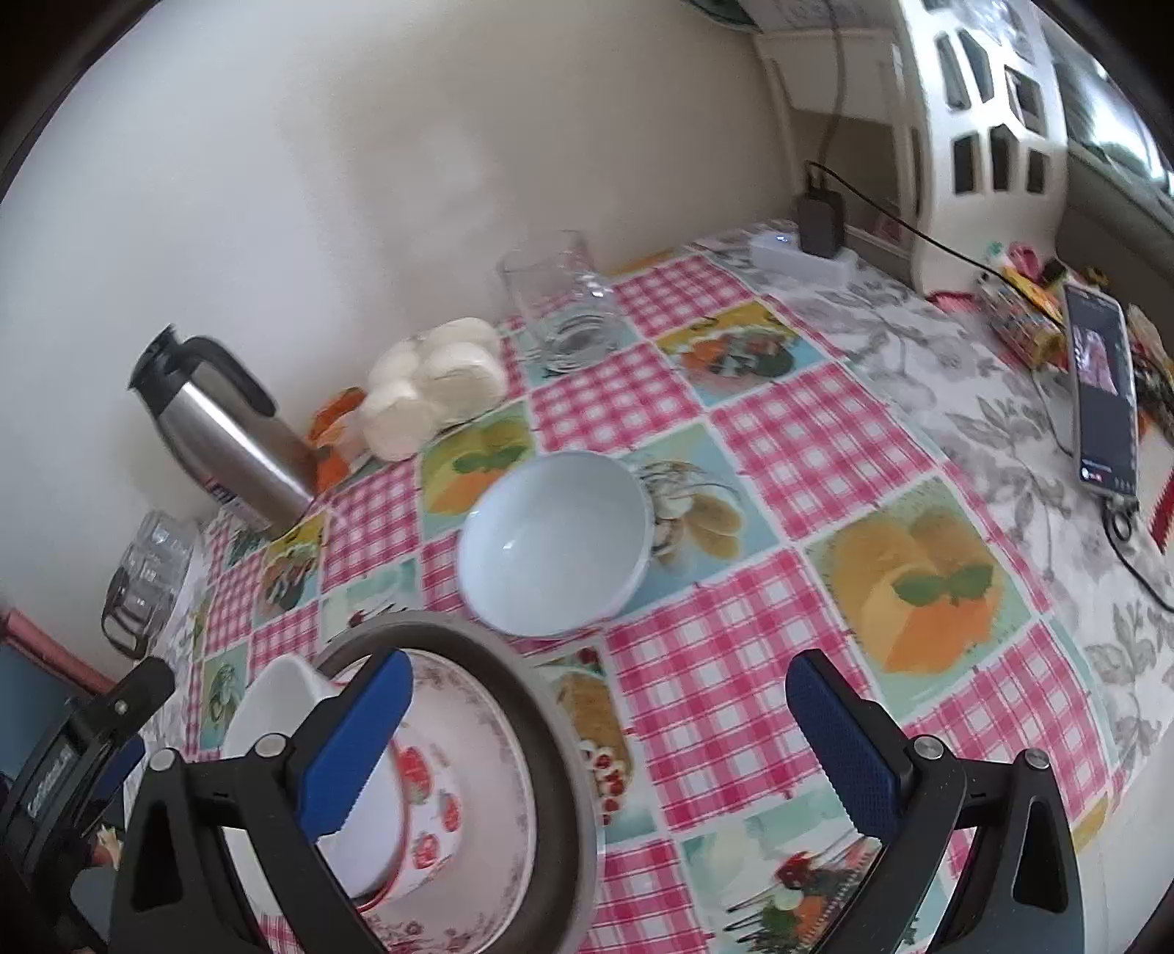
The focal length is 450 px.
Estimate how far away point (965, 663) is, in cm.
17.2
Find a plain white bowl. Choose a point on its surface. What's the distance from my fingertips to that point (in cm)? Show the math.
Where the fingertips would meet: at (598, 641), depth ≈ 12.9 cm
Plain white bowl: at (556, 544), depth ≈ 27.0 cm
Forward = object depth - fingertip depth = 27.0 - 12.9 = 14.1 cm
Right of the fingertips ≈ -2.4 cm
Down from the fingertips ≈ -2.0 cm
Straight-line distance = sqrt(forward^2 + right^2 + down^2) = sqrt(14.1^2 + (-2.4)^2 + (-2.0)^2) = 14.4 cm
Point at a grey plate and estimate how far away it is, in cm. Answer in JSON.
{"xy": [577, 833], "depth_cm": 14.7}
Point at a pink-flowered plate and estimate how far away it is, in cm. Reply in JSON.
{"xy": [483, 889], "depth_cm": 15.6}
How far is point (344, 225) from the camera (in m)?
0.394
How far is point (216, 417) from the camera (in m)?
0.337
